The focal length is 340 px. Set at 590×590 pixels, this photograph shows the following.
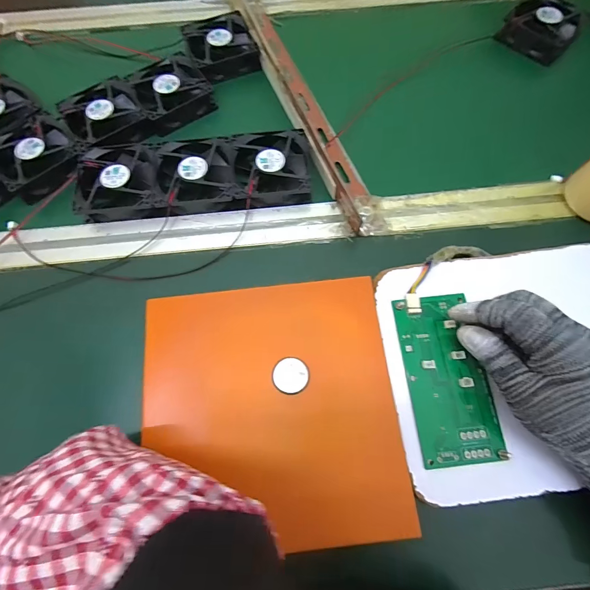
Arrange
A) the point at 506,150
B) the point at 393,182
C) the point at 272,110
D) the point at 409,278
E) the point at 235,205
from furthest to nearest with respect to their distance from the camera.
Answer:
the point at 393,182 → the point at 506,150 → the point at 272,110 → the point at 235,205 → the point at 409,278

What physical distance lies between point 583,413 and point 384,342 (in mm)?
134

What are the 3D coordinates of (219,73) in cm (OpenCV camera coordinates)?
(-9.4, -27.6, 41.8)

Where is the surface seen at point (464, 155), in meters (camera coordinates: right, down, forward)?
(0.253, -0.208, 0.501)

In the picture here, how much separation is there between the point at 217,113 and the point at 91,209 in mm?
186

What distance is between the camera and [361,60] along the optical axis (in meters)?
0.516

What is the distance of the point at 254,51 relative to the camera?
407mm

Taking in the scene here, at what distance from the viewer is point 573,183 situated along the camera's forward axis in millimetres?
337

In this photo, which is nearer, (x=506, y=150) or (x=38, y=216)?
(x=38, y=216)

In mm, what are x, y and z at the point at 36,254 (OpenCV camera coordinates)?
(-268, -42, 347)

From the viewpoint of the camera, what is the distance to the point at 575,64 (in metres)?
0.419

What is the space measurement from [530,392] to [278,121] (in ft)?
1.256

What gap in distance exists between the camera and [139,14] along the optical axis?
454 millimetres

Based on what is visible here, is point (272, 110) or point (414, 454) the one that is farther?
point (272, 110)

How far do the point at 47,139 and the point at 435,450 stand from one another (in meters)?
0.488

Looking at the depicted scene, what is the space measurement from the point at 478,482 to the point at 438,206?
25.4 centimetres

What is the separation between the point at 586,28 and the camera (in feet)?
1.384

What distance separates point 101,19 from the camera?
1.496 feet

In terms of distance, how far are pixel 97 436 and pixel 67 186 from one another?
11.30 inches

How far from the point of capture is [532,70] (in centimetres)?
43.1

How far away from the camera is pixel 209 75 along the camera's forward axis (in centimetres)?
41.6

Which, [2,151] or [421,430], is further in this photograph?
[2,151]

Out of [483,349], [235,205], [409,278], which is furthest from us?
[235,205]
